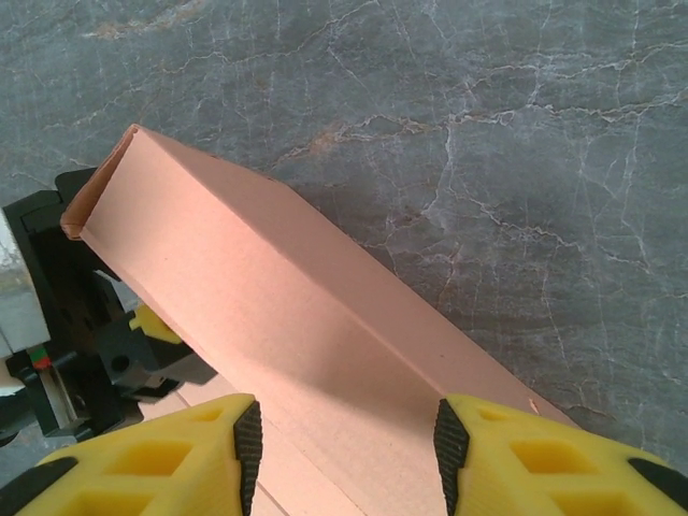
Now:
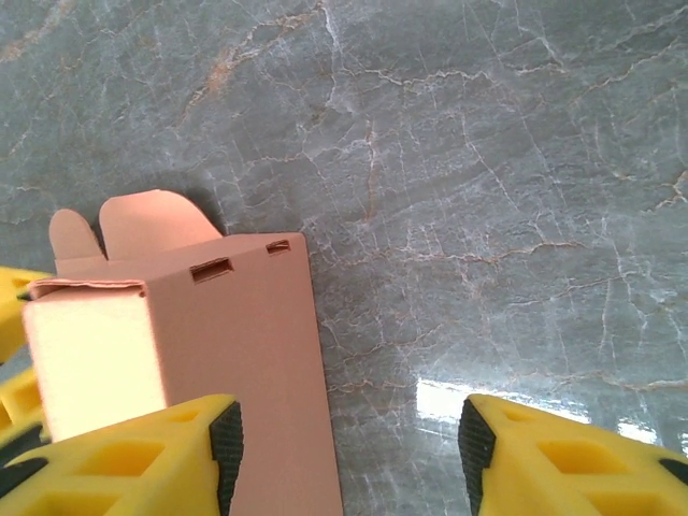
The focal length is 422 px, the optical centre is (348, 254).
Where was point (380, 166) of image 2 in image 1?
[455, 285]
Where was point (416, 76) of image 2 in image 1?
[515, 223]
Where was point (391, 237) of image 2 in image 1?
hidden
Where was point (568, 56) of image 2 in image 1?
[656, 261]
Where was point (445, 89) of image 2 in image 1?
[538, 245]
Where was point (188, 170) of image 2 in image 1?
hidden
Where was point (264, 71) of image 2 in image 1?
[371, 158]
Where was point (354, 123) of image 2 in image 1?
[443, 239]
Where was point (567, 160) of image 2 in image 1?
[626, 345]
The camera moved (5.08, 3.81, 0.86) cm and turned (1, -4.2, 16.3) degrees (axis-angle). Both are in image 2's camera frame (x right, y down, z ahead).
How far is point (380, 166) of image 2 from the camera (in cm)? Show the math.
In image 1: (455, 285)
Lens distortion: small
With the camera's turn undone = (455, 285) rotated by (-1, 4.2, -16.3) degrees = (494, 257)
Parallax in x = 494 - 380 = 114 px
Pixels from centre = 494 - 348 = 146 px
Depth = (focal length * move right - pixels from centre * move ahead) / parallax = (422 * 5.08 - 146 * 0.86) / 114 = (2143.76 - 125.56) / 114 = 2018.2 / 114 = 17.7 cm
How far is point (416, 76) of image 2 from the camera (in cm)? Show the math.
In image 1: (515, 223)
Lens distortion: small
With the camera's turn undone = (515, 223) rotated by (-1, 4.2, -16.3) degrees = (536, 178)
Parallax in x = 536 - 416 = 120 px
Pixels from centre = 536 - 348 = 188 px
Depth = (focal length * move right - pixels from centre * move ahead) / parallax = (422 * 5.08 - 188 * 0.86) / 120 = (2143.76 - 161.68) / 120 = 1982.08 / 120 = 16.5 cm
